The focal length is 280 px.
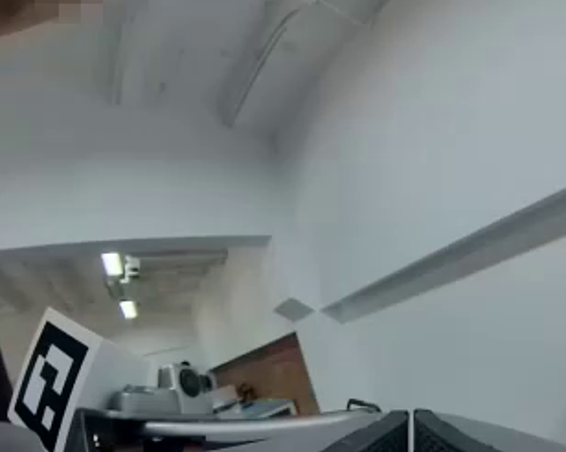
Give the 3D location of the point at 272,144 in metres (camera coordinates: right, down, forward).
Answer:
(-0.096, -0.644, 2.315)

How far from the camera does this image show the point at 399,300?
4.156 ft

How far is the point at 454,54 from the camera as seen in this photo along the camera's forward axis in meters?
0.948

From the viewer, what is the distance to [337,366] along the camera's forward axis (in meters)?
1.596

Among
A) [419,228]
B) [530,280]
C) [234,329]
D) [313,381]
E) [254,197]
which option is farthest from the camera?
[234,329]

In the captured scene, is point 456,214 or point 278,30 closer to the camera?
point 456,214

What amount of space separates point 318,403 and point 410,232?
1.317 m

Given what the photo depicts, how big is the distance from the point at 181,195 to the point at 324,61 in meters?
1.228

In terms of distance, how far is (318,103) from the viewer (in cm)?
180.3

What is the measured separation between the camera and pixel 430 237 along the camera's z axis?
100.2 cm

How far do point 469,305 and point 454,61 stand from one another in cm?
105.7

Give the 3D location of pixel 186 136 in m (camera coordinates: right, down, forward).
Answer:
(-0.668, -0.597, 2.010)

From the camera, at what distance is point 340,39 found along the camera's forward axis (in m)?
1.652

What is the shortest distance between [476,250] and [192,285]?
4.166 meters

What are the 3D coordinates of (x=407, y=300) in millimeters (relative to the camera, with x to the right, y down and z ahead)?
(588, 361, 1228)

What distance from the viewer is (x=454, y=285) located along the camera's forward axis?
1.003 metres

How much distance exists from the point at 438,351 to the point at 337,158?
46.07 inches

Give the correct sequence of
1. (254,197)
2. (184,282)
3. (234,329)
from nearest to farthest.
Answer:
(254,197)
(234,329)
(184,282)

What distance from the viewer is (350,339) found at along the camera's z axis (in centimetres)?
157.4

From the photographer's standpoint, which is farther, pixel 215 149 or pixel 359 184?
pixel 215 149

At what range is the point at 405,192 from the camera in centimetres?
113.6

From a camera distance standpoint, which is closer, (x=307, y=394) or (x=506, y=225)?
(x=506, y=225)

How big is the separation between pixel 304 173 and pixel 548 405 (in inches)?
72.48
